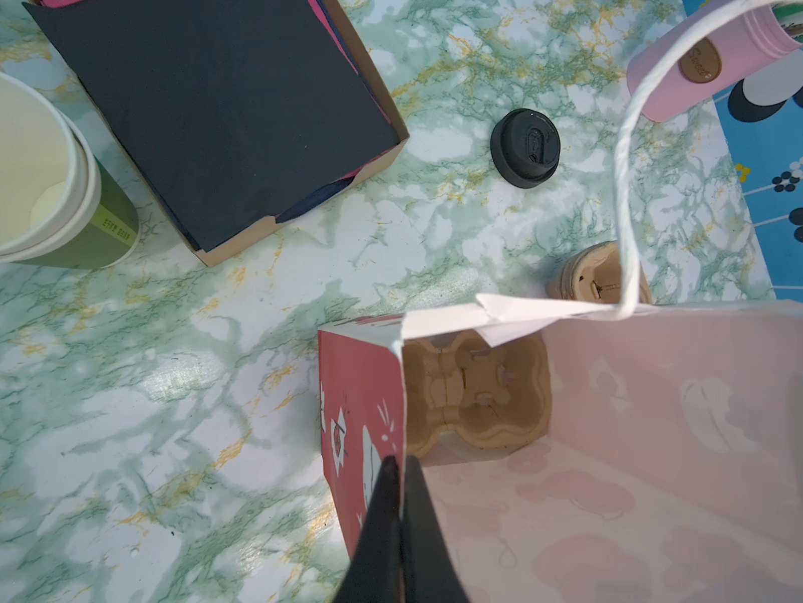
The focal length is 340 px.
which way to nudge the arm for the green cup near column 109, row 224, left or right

left

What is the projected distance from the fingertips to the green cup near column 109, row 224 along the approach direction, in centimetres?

15.1

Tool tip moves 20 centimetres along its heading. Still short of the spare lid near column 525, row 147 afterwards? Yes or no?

yes

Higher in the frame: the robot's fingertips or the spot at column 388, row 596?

the robot's fingertips

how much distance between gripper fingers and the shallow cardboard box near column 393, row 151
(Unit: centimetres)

28.9

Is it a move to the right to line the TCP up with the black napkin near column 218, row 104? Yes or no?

no

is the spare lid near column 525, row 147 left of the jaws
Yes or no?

no

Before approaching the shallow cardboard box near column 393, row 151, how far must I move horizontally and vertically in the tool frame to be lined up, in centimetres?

0.1 right / 4.7 up

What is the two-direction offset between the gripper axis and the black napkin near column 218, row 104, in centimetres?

14.1 left / 8.6 up

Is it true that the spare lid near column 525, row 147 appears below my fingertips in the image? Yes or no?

no

